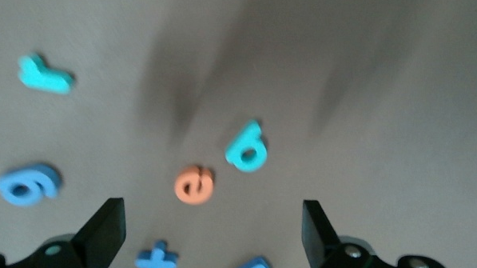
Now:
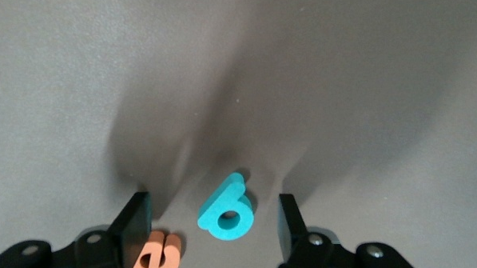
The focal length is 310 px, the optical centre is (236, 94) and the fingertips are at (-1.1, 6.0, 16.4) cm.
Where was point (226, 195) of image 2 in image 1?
[245, 136]
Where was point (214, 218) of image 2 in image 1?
[237, 154]
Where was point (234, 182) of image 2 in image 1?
[252, 125]
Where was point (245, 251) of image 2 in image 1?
[260, 181]
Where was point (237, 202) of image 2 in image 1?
[254, 140]
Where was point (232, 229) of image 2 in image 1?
[251, 162]
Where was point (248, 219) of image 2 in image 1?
[263, 154]
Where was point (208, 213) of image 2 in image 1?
[232, 150]
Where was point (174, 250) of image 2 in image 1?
[208, 179]
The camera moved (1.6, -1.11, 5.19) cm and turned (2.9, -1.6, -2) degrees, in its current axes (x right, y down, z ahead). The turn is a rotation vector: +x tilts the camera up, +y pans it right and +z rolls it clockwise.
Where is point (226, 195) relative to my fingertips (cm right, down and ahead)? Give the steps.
In image 1: (245, 136)
Lens distortion: small
Without the rotation = (245, 136) rotated by (-2.9, 1.6, 2) degrees = (252, 153)
Disparity in y = 153 - 195 = -42 px
Pixels from centre = 153 - 94 = 59 px
Depth = (focal length * move down - pixels from centre * move ahead) / disparity = (310 * (-1.11) - 59 * 5.19) / (-42) = (-344.1 - 306.21) / (-42) = -650.31 / (-42) = 15.5 cm
Right of the camera = (x - centre x) * depth / focal length = (226 - 236) * 15.5 / 310 = -0.5 cm
Down from the camera = (y - centre y) * depth / focal length = (195 - 94) * 15.5 / 310 = 5.0 cm
Offset = (right, down, depth) - fingertips = (-0.5, 5.0, 15.5) - (-1.1, 6.0, 16.4) = (0.6, -1.0, -0.9) cm
Between the fingers? maybe
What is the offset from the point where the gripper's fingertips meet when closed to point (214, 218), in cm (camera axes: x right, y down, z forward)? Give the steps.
In image 1: (237, 154)
Lens distortion: small
Without the rotation = (237, 154) rotated by (-2.9, 1.6, 2) degrees = (243, 171)
Disparity in y = 171 - 218 = -47 px
Pixels from centre = 171 - 94 = 77 px
Depth = (focal length * move down - pixels from centre * move ahead) / disparity = (310 * (-1.11) - 77 * 5.19) / (-47) = (-344.1 - 399.63) / (-47) = -743.73 / (-47) = 15.8 cm
Right of the camera = (x - centre x) * depth / focal length = (214 - 236) * 15.8 / 310 = -1.1 cm
Down from the camera = (y - centre y) * depth / focal length = (218 - 94) * 15.8 / 310 = 6.3 cm
Offset = (right, down, depth) - fingertips = (-1.1, 6.3, 15.8) - (-1.1, 6.0, 16.4) = (0.0, 0.3, -0.6) cm
Between the fingers? yes
